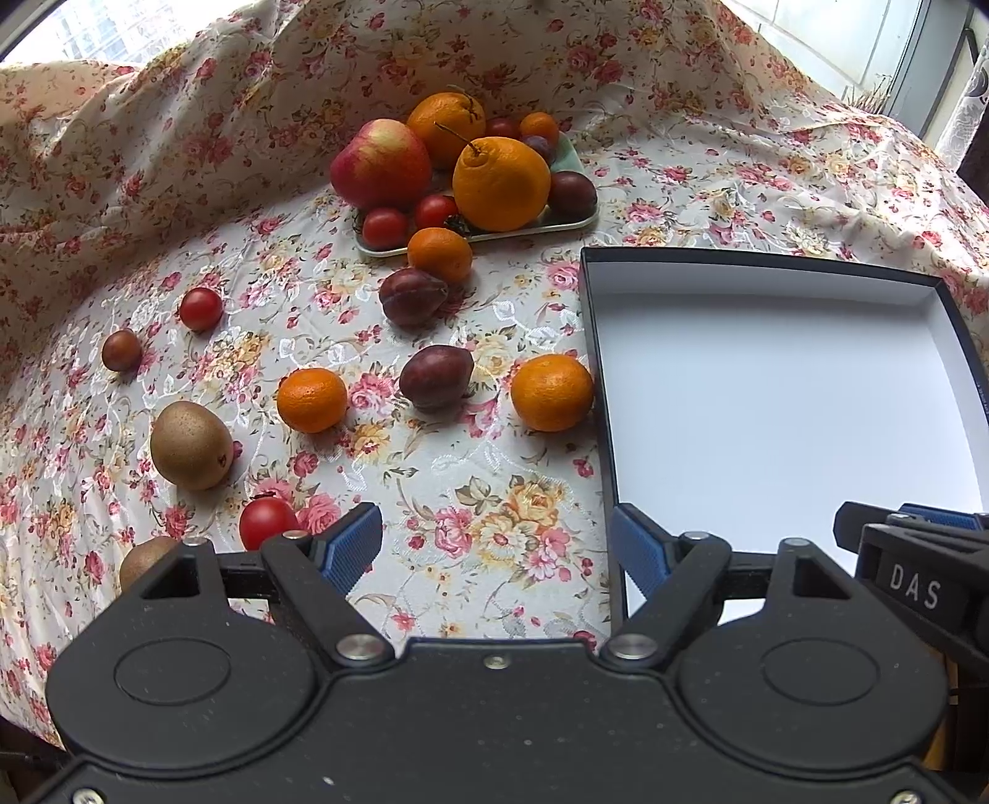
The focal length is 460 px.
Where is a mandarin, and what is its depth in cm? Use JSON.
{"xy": [438, 253], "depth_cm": 26.6}
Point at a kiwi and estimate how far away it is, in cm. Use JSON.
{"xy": [191, 444], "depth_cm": 21.4}
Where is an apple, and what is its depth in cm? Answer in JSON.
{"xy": [379, 164], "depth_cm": 27.4}
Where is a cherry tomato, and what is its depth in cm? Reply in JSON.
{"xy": [267, 522], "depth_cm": 20.2}
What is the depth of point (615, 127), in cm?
35.7
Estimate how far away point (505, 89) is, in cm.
33.4
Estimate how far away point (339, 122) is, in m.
0.330
